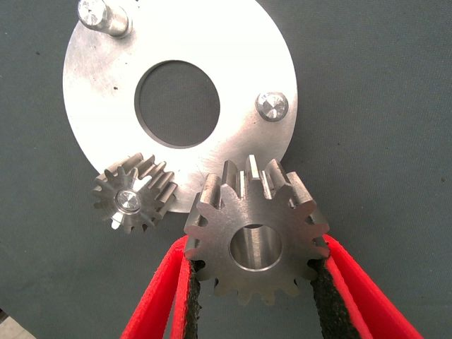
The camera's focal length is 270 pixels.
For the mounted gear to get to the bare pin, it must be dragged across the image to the right.
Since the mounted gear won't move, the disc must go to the left in the image to meet it.
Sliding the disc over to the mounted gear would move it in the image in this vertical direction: down.
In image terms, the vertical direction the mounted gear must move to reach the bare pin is up.
